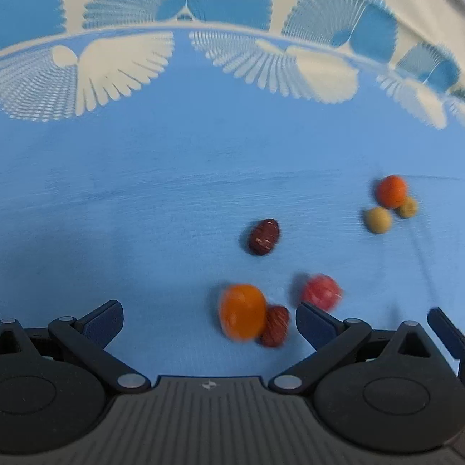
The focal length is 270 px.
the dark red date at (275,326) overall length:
3 centimetres
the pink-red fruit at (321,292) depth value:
19 centimetres
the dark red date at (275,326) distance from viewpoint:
18 centimetres
